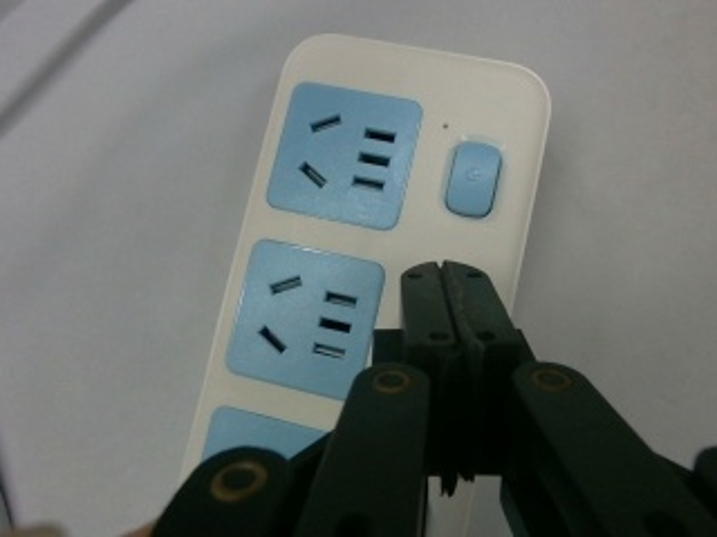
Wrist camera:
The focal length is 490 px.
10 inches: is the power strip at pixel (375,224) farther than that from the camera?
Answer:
No.
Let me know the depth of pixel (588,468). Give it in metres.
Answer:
0.05
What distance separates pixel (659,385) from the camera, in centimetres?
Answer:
14
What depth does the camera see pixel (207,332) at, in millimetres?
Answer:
160
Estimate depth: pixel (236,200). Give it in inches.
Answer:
6
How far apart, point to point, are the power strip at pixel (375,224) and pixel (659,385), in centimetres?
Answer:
10
